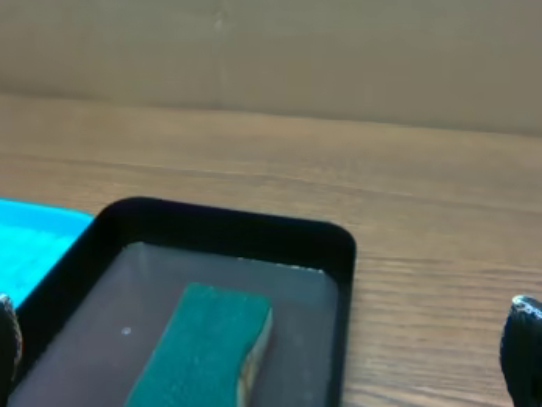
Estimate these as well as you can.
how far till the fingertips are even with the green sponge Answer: Roughly 136 mm.
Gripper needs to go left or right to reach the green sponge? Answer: Left, as far as I can tell.
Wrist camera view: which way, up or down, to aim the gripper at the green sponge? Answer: Move the hand down.
